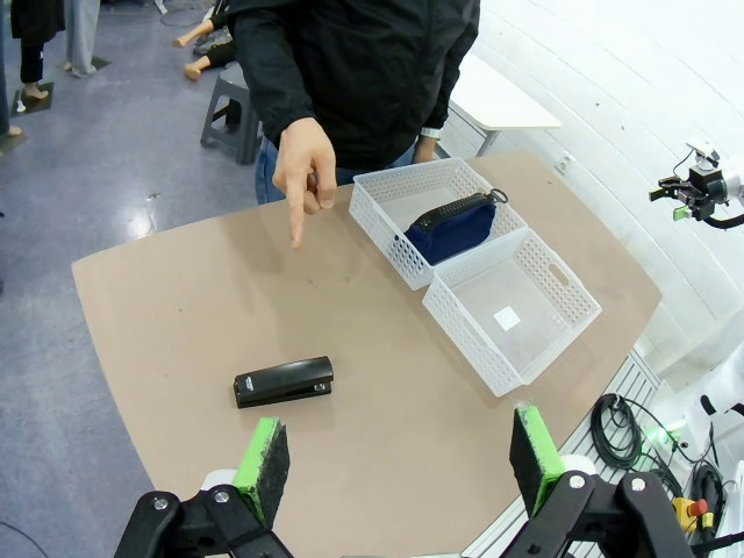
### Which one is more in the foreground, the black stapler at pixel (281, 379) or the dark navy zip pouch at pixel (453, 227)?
black stapler

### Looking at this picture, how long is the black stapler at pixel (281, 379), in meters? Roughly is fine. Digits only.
0.12

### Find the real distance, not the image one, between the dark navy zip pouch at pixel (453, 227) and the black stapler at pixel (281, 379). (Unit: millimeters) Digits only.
399

